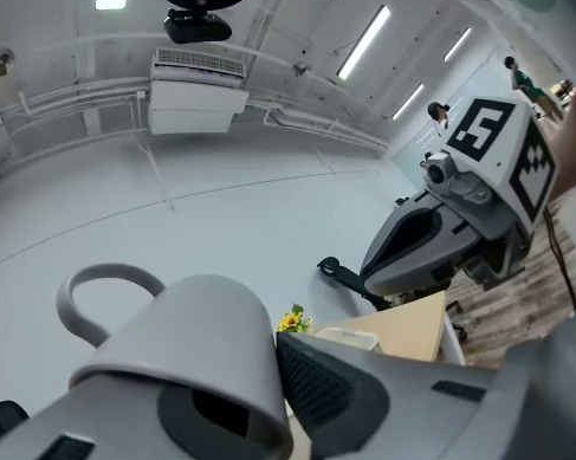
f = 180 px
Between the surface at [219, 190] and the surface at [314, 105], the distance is 238 cm.
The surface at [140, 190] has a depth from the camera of 113 cm.
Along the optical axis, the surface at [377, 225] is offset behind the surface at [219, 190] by 111 cm.
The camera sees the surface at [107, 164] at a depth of 107 cm.
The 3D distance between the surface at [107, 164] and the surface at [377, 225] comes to 335 cm.
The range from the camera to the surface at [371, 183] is 350 cm.
